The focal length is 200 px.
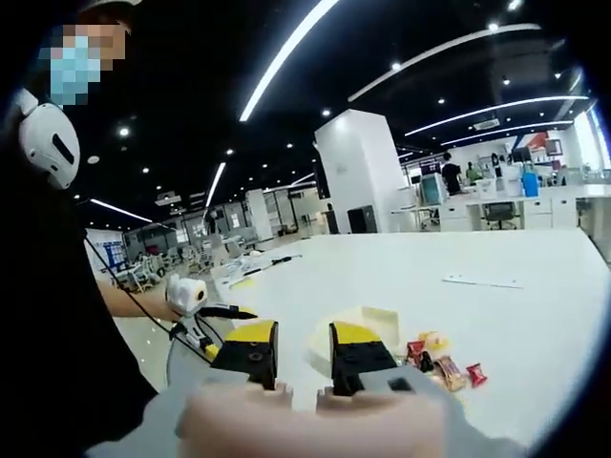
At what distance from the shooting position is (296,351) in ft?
1.364

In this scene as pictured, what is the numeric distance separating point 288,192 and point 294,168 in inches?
28.00

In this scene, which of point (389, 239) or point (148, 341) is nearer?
point (389, 239)

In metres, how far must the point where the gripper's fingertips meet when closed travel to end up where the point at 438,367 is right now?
0.296

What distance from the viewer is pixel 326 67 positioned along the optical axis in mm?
1886

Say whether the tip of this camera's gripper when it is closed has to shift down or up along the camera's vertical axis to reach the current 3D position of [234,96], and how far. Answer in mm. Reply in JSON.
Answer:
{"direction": "up", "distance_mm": 1891}

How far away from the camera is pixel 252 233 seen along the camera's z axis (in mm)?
5533

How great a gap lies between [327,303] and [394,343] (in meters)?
0.304

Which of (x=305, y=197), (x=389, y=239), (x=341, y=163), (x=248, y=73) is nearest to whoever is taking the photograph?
(x=389, y=239)

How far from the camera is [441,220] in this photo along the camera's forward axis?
2073 millimetres

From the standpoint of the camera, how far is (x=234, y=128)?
2.961m

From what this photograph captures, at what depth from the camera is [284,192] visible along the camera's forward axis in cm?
565.5

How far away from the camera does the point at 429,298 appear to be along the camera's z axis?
465 millimetres

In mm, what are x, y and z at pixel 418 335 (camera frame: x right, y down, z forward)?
(249, 221, 343)

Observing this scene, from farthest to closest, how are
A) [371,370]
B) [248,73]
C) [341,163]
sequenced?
1. [341,163]
2. [248,73]
3. [371,370]

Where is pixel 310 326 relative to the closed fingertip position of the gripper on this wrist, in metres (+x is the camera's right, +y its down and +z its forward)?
(0.009, 0.202, 0.384)

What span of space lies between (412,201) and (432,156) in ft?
13.564

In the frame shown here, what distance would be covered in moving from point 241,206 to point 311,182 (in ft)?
7.465

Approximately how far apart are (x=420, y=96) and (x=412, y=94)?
20.9 centimetres

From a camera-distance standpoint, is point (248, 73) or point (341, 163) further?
point (341, 163)

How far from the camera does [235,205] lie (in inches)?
231.43

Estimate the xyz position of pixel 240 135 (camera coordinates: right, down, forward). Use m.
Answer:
(-1.163, -1.786, 3.269)

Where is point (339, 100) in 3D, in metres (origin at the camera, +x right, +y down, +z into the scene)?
(0.590, -2.179, 2.760)

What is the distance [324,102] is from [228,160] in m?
2.528

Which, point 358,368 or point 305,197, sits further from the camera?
point 305,197

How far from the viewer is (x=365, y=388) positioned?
0.053m

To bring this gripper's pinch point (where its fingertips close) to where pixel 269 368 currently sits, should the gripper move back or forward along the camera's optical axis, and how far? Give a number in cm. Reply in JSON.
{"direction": "back", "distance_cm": 6.8}
